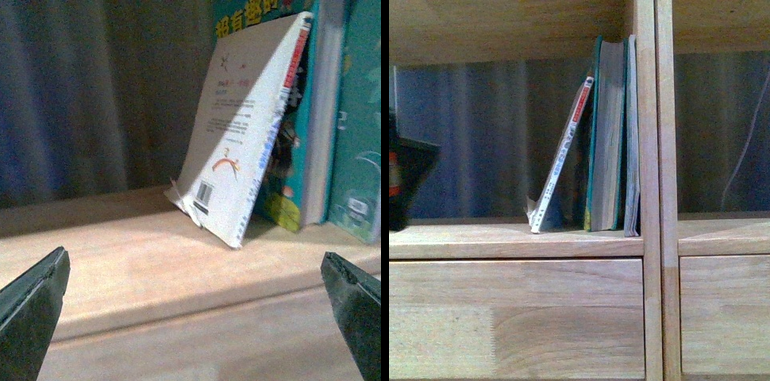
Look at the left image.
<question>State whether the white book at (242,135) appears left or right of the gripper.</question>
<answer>right</answer>
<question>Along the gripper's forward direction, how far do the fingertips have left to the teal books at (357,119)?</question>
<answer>18.8 centimeters</answer>
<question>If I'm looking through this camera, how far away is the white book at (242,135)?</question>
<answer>29.7 centimeters</answer>
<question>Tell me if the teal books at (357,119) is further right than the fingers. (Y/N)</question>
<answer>Y</answer>
